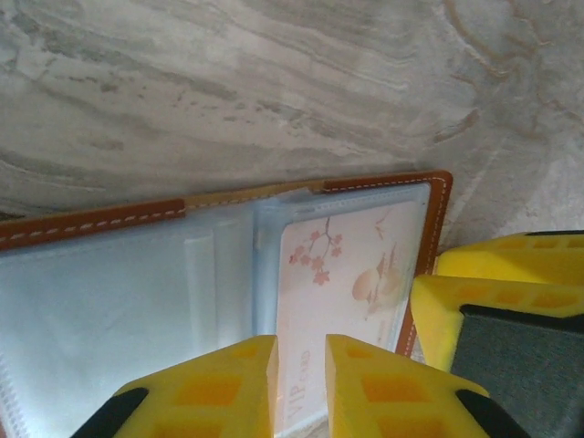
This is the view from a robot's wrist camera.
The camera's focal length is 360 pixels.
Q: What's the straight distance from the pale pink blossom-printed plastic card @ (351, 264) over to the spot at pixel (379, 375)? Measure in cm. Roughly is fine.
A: It's about 5cm.
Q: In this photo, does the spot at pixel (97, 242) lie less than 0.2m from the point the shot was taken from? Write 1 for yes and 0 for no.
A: 1
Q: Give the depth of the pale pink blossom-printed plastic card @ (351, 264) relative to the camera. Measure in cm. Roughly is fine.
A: 12cm from the camera.
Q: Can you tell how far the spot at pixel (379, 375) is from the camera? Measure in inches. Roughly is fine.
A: It's roughly 3in from the lens.
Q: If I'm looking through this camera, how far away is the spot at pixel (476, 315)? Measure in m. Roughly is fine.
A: Estimated at 0.10m.
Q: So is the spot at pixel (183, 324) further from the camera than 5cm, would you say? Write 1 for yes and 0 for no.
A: 1
